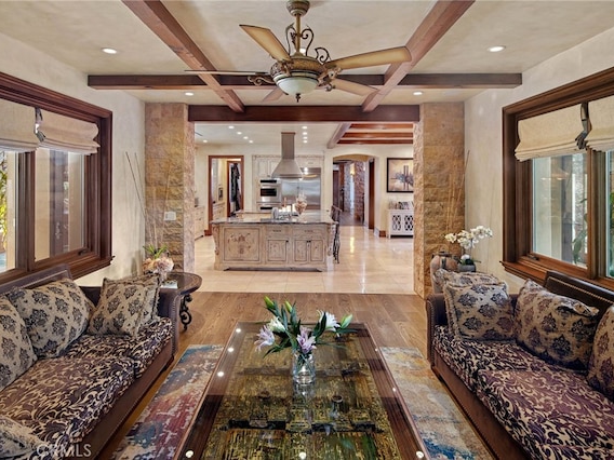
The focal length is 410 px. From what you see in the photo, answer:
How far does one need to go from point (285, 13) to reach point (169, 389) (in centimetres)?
268

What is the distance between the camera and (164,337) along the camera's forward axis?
3.07 meters

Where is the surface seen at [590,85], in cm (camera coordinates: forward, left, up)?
(308, -209, 106)

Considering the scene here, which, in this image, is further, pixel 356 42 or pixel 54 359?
pixel 356 42

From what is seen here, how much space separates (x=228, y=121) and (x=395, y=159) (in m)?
7.25

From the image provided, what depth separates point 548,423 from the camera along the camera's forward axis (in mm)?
1816

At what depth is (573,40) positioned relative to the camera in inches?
122

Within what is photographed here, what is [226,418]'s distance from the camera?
1.86 metres

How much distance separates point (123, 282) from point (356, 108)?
3663 mm

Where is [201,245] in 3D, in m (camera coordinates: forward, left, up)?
(10.36, 2.66, -0.40)

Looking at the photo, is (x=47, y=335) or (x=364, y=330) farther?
(x=364, y=330)

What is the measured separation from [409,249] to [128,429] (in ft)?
26.1

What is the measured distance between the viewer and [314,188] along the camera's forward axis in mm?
11796

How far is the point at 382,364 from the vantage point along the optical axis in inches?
95.3

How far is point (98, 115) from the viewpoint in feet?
13.8

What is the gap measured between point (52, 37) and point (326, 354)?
3002 millimetres

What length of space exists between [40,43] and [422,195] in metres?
4.32

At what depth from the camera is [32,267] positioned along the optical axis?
3357 mm

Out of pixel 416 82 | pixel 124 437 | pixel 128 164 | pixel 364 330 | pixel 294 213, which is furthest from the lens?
pixel 294 213

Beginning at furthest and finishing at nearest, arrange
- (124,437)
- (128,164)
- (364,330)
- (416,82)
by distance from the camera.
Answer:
(128,164), (416,82), (364,330), (124,437)

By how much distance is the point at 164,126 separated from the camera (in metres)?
5.32

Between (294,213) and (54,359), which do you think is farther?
(294,213)

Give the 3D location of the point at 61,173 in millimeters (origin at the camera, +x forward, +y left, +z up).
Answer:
(3937, 2377, 548)
